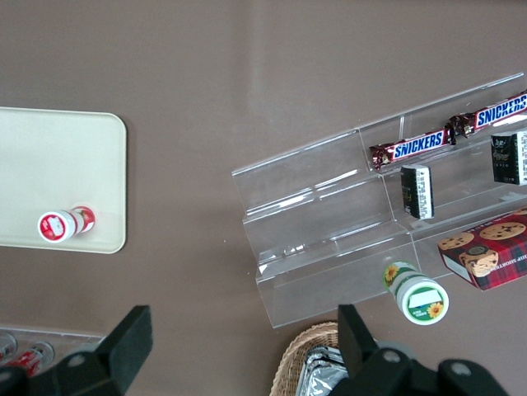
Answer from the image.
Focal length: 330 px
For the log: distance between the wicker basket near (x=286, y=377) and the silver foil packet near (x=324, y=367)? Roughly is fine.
9 cm

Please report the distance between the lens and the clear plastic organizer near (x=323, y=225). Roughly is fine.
58 cm

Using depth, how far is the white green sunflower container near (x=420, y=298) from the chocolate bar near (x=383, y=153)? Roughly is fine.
24 cm

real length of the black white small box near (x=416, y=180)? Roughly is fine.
8 cm

